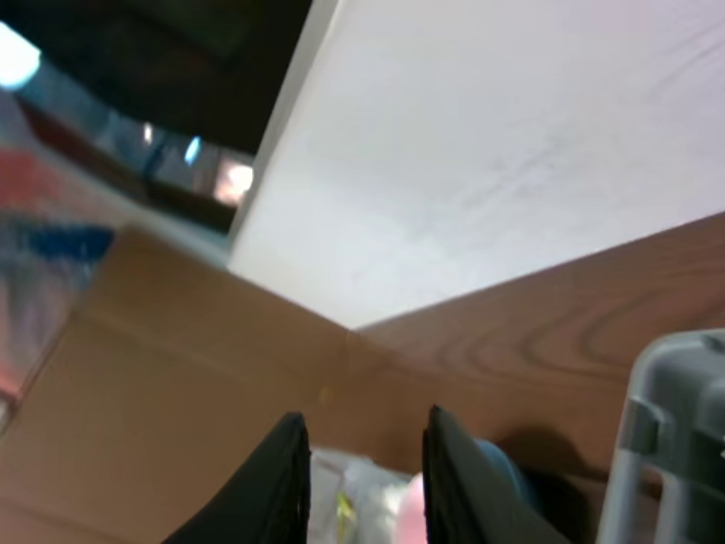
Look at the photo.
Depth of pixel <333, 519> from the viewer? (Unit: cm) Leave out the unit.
80.9
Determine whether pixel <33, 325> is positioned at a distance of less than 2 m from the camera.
Yes
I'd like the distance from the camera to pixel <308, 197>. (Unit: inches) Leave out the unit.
26.9
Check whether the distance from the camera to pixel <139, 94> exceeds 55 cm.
Yes
